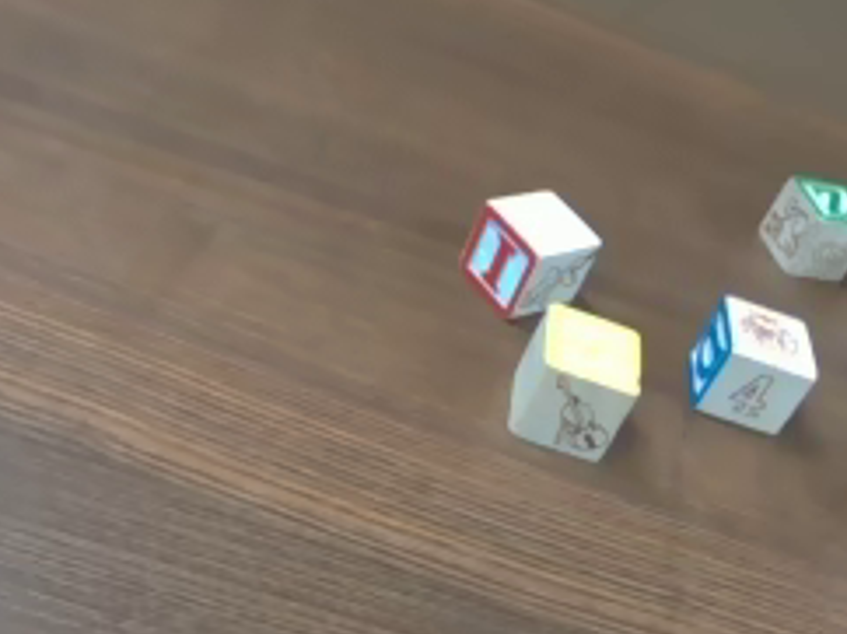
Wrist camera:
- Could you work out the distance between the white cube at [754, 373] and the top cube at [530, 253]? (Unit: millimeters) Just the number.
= 82
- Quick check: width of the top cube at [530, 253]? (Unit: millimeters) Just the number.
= 43
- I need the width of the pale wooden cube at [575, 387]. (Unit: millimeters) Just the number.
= 33
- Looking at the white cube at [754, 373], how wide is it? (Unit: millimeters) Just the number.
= 38
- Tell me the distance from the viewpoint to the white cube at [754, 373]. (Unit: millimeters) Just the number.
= 367
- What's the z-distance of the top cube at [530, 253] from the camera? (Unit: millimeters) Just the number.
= 367
